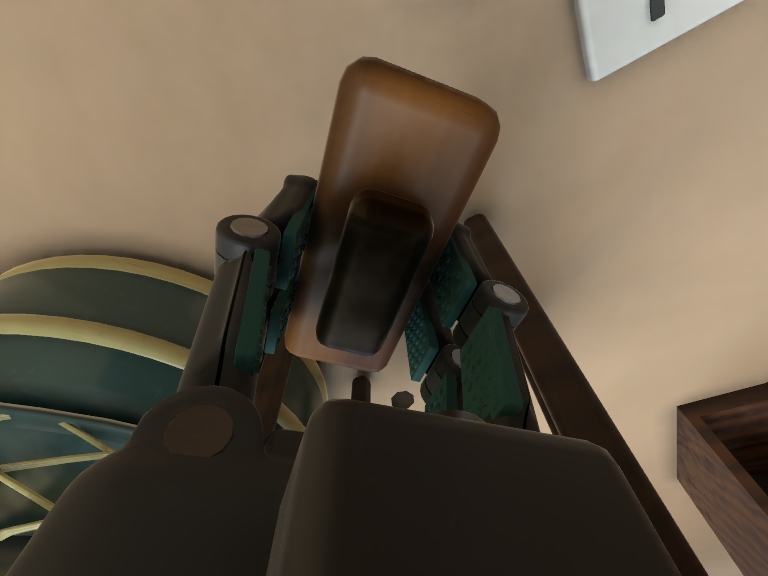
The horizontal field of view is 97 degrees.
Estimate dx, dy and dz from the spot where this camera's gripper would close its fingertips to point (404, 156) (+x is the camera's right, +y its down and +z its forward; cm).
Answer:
(1.4, -3.3, -3.5)

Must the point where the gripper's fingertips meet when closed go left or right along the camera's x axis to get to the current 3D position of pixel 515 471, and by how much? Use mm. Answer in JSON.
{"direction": "right", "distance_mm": 19}

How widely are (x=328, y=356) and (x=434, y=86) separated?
110 mm

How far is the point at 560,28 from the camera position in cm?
32.1

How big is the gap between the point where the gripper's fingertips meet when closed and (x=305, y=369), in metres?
0.424

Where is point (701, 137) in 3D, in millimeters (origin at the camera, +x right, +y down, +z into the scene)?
(357, -169, 381)

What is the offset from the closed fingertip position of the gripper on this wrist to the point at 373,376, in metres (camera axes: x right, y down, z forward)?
(-0.011, 0.166, 0.477)

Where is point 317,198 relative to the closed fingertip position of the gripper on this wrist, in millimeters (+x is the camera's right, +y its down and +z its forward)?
(-14, -24, -24)

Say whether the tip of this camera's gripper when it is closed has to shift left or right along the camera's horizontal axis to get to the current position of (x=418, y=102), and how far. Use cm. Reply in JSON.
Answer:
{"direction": "right", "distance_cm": 1.7}

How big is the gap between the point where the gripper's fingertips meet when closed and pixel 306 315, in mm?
29

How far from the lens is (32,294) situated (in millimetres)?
372

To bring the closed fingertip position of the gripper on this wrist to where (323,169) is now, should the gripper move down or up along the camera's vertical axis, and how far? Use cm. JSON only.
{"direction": "up", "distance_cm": 3.1}

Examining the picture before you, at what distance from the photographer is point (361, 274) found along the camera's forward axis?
0.103 meters

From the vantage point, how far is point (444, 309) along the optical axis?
116 mm

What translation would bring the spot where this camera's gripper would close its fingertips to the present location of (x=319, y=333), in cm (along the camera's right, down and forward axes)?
(-1.5, 2.2, -1.5)

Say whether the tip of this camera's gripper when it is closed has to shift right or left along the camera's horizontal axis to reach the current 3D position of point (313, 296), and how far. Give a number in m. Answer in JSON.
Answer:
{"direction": "left", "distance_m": 0.020}

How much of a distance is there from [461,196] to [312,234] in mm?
52

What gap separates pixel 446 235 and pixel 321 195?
4.4 cm

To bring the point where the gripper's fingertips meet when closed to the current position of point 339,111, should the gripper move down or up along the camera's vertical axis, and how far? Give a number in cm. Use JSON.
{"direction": "up", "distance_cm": 4.4}

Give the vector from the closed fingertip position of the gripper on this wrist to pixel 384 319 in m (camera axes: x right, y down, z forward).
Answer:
(0.008, 0.016, -0.022)
